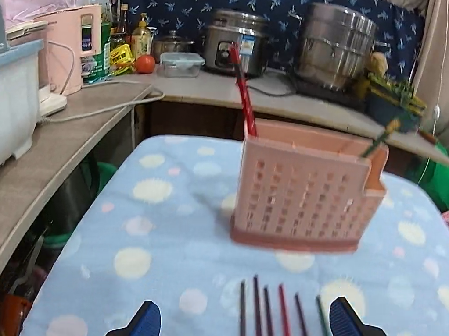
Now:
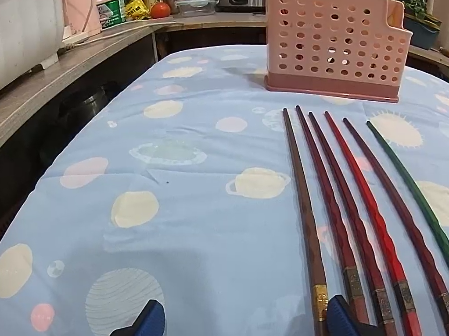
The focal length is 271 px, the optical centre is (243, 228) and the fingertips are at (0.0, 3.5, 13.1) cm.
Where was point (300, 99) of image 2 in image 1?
[260, 263]
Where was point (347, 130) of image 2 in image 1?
[295, 312]
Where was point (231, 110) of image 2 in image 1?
[194, 277]
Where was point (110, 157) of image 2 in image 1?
[88, 322]
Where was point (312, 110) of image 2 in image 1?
[268, 283]
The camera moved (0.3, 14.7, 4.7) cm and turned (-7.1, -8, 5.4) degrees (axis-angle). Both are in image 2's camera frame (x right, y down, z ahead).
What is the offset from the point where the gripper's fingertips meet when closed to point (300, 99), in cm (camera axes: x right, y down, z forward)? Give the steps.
Match in image 1: (260, 263)
Lens distortion: too large to triangulate
Estimated depth ≈ 28.4 cm
Right of the camera ≈ 6.7 cm
Down from the camera ≈ -15.1 cm
From the fingertips = (right, down, depth) - fingertips = (6.7, -15.1, 28.4) - (0.0, 3.5, 13.1) = (6.7, -18.6, 15.3) cm
If I closed now, would that point be between the fingertips? no
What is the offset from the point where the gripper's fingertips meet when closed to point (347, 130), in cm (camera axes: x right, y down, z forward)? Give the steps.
Match in image 1: (295, 312)
Lens distortion: too large to triangulate
Estimated depth ≈ 24.1 cm
Right of the camera ≈ 10.3 cm
Down from the camera ≈ -9.7 cm
From the fingertips = (right, down, depth) - fingertips = (10.3, -9.7, 24.1) - (0.0, 3.5, 13.1) = (10.3, -13.2, 11.0) cm
If I closed now, would that point be between the fingertips? no
